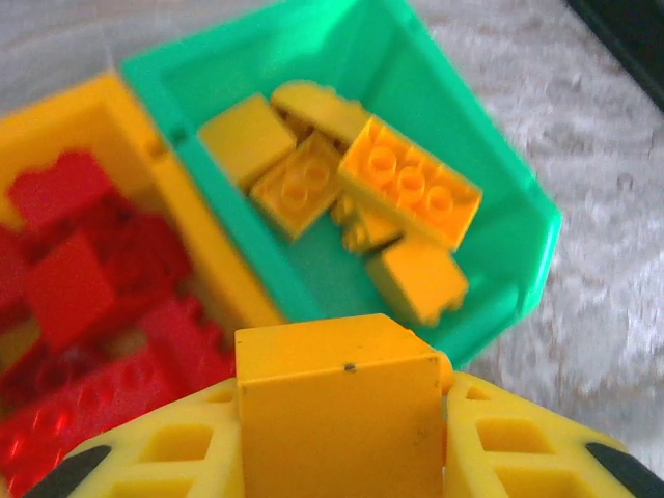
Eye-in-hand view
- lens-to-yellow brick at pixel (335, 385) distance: 73 mm.
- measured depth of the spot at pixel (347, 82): 221 mm.
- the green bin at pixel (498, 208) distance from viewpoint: 188 mm.
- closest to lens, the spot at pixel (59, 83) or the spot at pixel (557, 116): The spot at pixel (59, 83).
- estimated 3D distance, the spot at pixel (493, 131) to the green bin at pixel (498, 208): 36 mm.
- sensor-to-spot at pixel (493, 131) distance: 174 mm.
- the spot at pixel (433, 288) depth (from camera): 199 mm.
